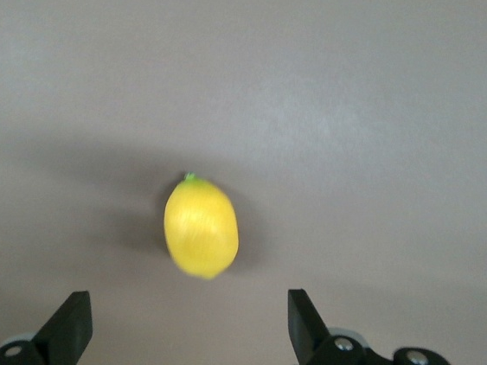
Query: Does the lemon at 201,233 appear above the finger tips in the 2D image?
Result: yes
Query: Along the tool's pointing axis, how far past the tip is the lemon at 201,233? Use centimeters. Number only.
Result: 10.2
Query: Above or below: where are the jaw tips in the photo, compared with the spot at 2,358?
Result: above
